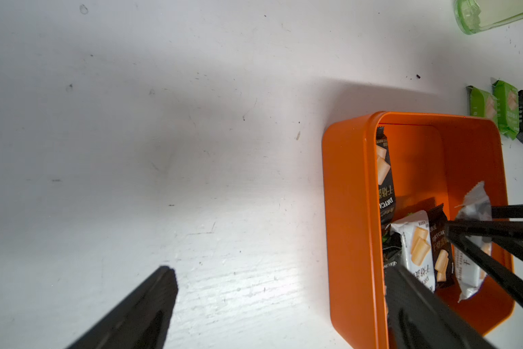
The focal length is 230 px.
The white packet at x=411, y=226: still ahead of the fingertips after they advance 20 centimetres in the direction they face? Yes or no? No.
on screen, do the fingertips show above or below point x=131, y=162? Below.
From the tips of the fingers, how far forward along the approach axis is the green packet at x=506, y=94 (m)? 0.280 metres.
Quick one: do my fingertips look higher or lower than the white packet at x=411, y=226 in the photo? Lower.
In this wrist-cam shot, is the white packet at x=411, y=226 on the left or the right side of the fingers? Right.
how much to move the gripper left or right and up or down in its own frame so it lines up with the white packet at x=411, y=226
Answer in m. Right by 0.117 metres and down by 0.067 metres.
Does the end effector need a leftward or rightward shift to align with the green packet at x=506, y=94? Right.
